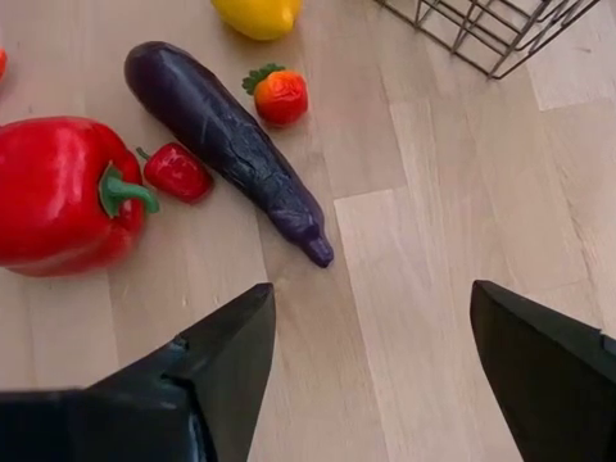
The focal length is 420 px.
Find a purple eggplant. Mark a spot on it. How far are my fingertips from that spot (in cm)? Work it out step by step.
Where the fingertips would meet: pixel (373, 302), depth ~ 10.9 cm
Purple eggplant: pixel (177, 89), depth ~ 22.8 cm
Forward = object depth - fingertip depth = 22.8 - 10.9 = 11.9 cm
Right of the fingertips ~ -9.6 cm
Down from the fingertips ~ -9.6 cm
Straight-line distance = sqrt(forward**2 + right**2 + down**2) = sqrt(11.9**2 + (-9.6)**2 + (-9.6)**2) = 18.1 cm
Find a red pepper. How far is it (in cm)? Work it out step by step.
Position in the image: (177, 175)
Edge pixels: (154, 154), (201, 198)
Span in pixels = sqrt((201 - 154)**2 + (198 - 154)**2) = 64 px
Real span ~ 3.6 cm
Distance = focal length * real span / span in pixels = 420 * 3.6 / 64 = 23.6 cm
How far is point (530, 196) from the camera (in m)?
0.261
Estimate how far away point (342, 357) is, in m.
0.243
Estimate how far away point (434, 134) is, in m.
0.267
